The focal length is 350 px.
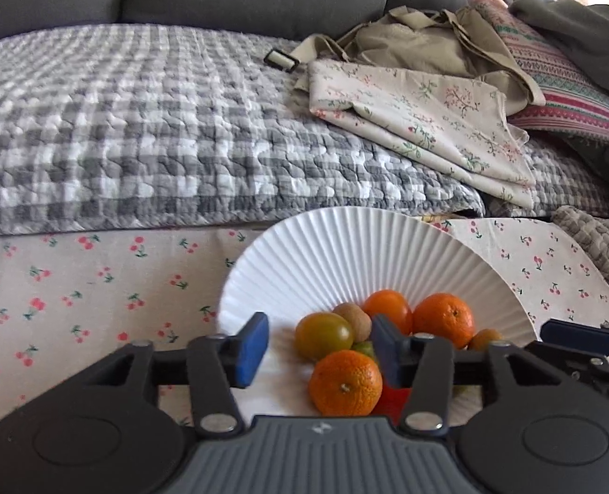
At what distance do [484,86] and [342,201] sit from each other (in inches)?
13.77

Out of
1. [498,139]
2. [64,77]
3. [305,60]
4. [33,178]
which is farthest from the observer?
[305,60]

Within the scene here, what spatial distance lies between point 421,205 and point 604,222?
12.65 inches

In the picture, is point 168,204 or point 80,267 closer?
point 80,267

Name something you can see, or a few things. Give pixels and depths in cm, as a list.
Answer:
- kiwi (352, 322): 20.5 cm
- striped pillow (555, 88): 44.8 cm
- white ribbed plate (353, 247): 24.9 cm
- checked quilt (138, 135): 25.0 cm
- green-orange tomato (324, 336): 18.3 cm

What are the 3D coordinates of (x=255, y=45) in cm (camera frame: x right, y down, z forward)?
(-9.2, -36.0, 54.6)

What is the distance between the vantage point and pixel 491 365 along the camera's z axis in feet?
0.250

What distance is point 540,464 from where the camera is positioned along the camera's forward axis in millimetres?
42

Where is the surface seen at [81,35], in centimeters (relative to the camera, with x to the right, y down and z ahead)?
(-39.9, -36.6, 43.4)

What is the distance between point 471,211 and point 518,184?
3.99 inches

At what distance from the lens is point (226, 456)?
5.3 centimetres

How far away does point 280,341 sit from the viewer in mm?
192

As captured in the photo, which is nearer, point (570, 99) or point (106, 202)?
point (106, 202)

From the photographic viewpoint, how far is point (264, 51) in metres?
0.521

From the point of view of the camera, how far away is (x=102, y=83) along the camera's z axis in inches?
11.08

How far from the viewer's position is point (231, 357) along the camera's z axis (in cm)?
9.3

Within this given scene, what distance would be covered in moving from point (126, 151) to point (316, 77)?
23.5 cm

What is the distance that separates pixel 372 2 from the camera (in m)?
0.607
